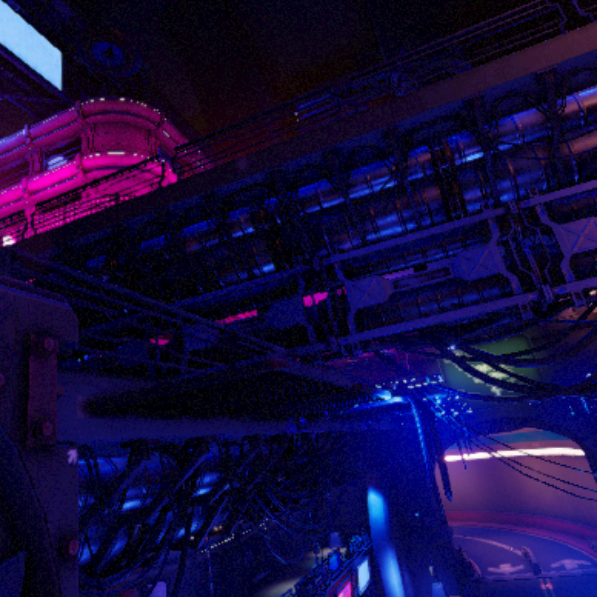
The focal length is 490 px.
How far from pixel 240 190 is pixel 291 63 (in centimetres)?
6999

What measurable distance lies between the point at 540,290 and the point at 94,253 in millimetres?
12673

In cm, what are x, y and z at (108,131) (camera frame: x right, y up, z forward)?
(-1364, 1202, 3302)

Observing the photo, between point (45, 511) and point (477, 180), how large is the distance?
12.4 meters

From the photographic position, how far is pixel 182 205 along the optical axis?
527 inches

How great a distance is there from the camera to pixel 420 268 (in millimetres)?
14550

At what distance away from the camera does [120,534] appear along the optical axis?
307 inches

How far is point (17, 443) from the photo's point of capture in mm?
2662

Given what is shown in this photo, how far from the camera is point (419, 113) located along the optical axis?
37.5 feet

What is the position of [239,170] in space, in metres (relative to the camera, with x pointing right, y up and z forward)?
(-1.62, 3.48, 12.74)

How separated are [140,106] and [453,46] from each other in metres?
34.9

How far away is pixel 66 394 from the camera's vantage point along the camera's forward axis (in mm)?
4959

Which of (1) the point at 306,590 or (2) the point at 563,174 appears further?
(1) the point at 306,590

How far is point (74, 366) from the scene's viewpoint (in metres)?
15.5

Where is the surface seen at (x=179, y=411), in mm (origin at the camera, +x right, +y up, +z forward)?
(-1619, -1463, 6661)

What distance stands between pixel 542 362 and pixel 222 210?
29.7ft

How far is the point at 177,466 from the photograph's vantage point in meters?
8.44

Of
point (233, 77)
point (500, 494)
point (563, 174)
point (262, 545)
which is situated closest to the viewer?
point (563, 174)

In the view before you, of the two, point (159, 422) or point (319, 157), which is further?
point (319, 157)

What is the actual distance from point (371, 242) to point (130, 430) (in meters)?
9.62

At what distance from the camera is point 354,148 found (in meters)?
12.4

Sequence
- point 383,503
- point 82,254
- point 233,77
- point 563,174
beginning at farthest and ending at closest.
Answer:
point 233,77
point 383,503
point 82,254
point 563,174

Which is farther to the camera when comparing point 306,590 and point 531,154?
point 306,590
